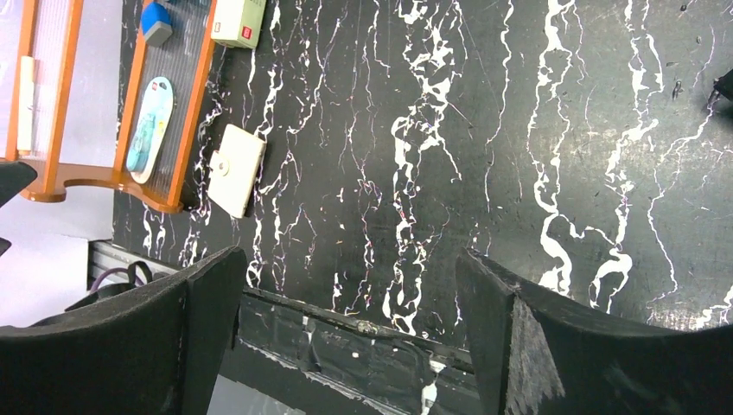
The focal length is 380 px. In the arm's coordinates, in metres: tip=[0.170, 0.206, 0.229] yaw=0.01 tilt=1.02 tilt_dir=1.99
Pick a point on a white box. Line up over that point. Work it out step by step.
White box: at (240, 30)
Spot straight below the gripper: (490, 235)
Offset right in the picture ~ -0.281 m
Offset up in the picture ~ 0.245 m
Picture right, in the arm's axes = (cos(yaw), sin(yaw)) = (cos(0.01), sin(0.01)) = (1.000, 0.010)
Picture up, in the arm's axes = (-sin(yaw), cos(yaw)) = (-0.010, 1.000)
Move = offset right * picture right + offset up * picture up = -0.281 * (1.000, 0.010) + 0.245 * (-0.010, 1.000) = (-0.283, 0.242) m
Goal = tip + move = (0.170, 0.206) + (-0.283, 0.242) = (-0.113, 0.448) m
Length of the move = sqrt((-0.283)**2 + 0.242**2) = 0.372 m
Lined up already (within 0.02 m)? 0.372 >= 0.02, so no
